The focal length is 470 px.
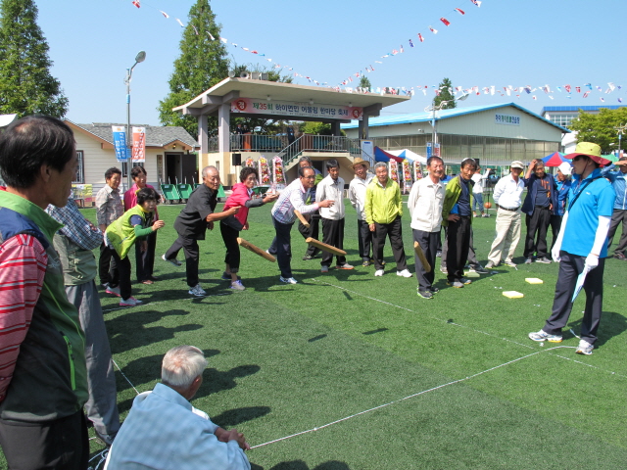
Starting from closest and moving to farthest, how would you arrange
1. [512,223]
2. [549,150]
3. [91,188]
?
[512,223] < [91,188] < [549,150]

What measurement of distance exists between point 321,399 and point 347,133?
52071 mm

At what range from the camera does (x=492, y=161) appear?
49250 millimetres

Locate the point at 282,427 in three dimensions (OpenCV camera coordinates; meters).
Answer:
(-0.23, 1.41, 3.46)

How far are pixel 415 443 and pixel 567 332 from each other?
3.20 m

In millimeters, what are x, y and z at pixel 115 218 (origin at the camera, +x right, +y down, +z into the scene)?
(-3013, -246, 7203)

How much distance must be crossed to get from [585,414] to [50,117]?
13.3 ft

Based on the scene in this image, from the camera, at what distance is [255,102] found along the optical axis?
29438 mm

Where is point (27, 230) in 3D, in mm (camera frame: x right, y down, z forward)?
(-980, -15, 1628)

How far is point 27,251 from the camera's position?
62.9 inches

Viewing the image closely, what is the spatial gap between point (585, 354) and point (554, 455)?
82.6 inches

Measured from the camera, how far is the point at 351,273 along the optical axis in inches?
340

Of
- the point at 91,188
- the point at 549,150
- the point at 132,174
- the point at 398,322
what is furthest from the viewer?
the point at 549,150

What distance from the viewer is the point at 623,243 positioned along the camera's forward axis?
10250mm

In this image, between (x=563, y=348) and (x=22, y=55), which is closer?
(x=563, y=348)

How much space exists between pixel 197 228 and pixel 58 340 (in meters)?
5.05

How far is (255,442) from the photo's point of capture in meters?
3.28

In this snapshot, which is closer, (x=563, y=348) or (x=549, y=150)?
(x=563, y=348)

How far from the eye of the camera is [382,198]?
8227mm

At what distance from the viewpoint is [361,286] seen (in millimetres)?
7699

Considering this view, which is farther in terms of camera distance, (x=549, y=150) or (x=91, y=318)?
(x=549, y=150)

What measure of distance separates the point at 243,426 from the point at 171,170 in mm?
32100

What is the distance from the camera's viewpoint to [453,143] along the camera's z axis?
46188 millimetres
